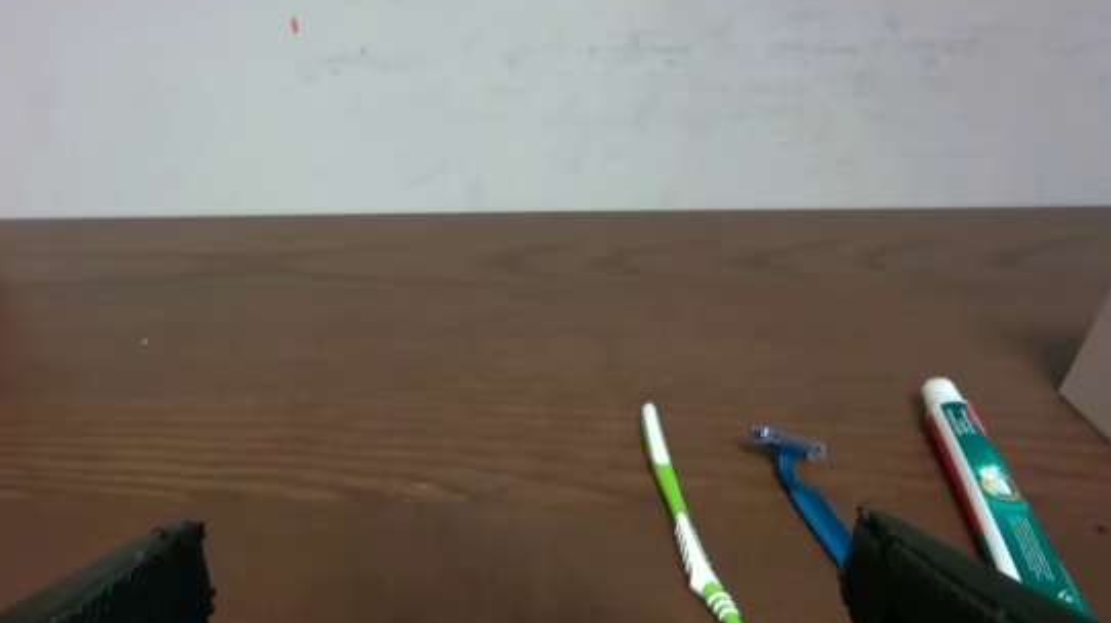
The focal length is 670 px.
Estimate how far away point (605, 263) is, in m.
0.528
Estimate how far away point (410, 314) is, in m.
0.472
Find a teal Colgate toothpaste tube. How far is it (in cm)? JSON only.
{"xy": [1011, 537], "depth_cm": 27.5}
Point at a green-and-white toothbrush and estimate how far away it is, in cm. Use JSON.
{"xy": [661, 458], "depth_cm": 32.9}
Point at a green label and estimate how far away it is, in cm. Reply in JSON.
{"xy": [1044, 572], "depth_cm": 26.3}
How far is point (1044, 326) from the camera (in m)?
0.434
